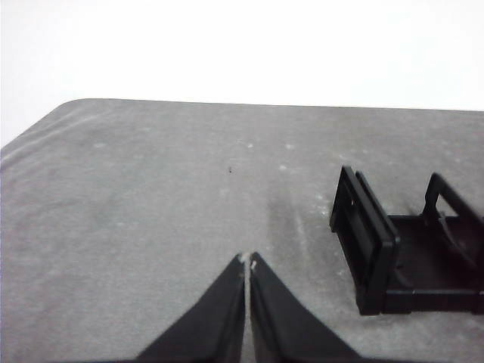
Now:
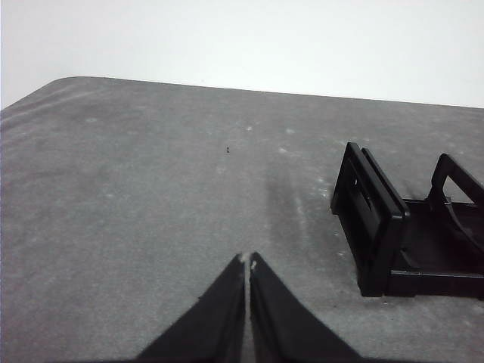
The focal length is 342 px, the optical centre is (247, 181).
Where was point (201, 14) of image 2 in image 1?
[199, 35]
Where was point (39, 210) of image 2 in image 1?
[55, 242]
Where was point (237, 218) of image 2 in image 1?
[240, 241]
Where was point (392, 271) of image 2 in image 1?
[387, 292]
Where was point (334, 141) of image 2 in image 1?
[333, 155]
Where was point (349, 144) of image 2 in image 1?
[343, 167]
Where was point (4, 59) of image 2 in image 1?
[11, 86]
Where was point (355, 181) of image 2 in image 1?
[352, 202]
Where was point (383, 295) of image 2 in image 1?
[380, 313]
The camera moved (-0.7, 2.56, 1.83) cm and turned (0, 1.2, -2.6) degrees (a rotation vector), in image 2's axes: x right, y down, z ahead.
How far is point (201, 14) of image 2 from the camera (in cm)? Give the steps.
Same point in image 1: (199, 35)
Lens distortion: small
With the camera's turn undone = (199, 35) rotated by (0, -1.2, 2.6) degrees = (198, 32)
Shift in y = 32 - 14 = 18 px
Pixels from centre = 32 - 181 = -149 px
Depth = (focal length · move down - pixels from centre · move ahead) / shift = (342 · 2.56 - (-149) · 1.83) / 18 = (875.52 - (-272.67)) / 18 = 1148.19 / 18 = 63.8 cm
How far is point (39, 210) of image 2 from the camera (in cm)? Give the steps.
Same point in image 1: (55, 242)
Lens distortion: small
With the camera's turn undone = (55, 242) rotated by (0, -1.2, 2.6) degrees = (43, 234)
Shift in y = 234 - 210 = 24 px
Pixels from centre = 234 - 181 = 53 px
Depth = (focal length · move down - pixels from centre · move ahead) / shift = (342 · 2.56 - 53 · 1.83) / 24 = (875.52 - 96.99) / 24 = 778.53 / 24 = 32.4 cm
